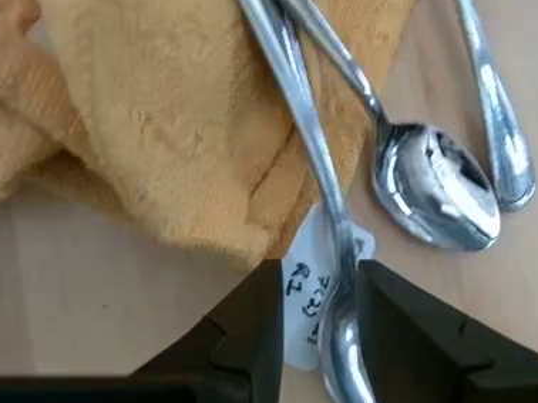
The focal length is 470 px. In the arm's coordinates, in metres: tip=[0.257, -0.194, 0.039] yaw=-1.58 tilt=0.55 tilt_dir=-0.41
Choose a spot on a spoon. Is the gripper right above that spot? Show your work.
Spoon: pixel (346, 251)
Spot straight below the gripper: (277, 284)
Offset right in the picture ≈ 0.023 m
Offset up in the picture ≈ 0.010 m
Picture right, in the arm's axes = (cos(yaw), sin(yaw)) = (cos(-1.58), sin(-1.58)) = (-0.009, -1.000)
Picture up, in the arm's axes = (-sin(yaw), cos(yaw)) = (1.000, -0.009)
Move = offset right · picture right + offset up · picture up = 0.023 · (-0.009, -1.000) + 0.010 · (1.000, -0.009) = (0.010, -0.023) m
New position = tip + move = (0.257, -0.194) + (0.010, -0.023) = (0.267, -0.217) m
Distance to move = √(0.010² + (-0.023)²) = 0.025 m
Lined up (within 0.02 m)? 0.025 ≥ 0.02, so no
